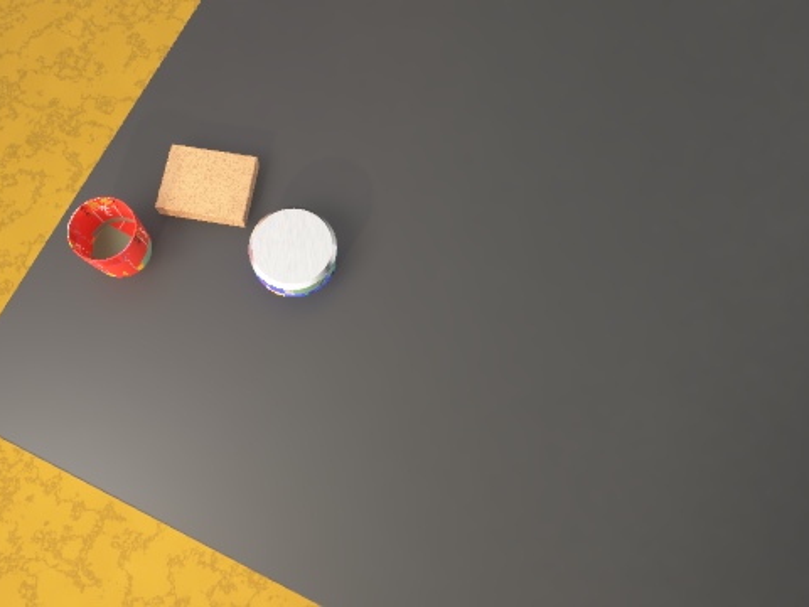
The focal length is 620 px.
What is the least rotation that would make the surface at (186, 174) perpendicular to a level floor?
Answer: 90 deg
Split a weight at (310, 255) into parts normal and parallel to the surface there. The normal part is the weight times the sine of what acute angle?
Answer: 90 deg
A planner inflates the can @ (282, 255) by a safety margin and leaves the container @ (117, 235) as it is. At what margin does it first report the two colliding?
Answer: 102 millimeters
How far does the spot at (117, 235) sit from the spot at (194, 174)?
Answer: 100 millimeters
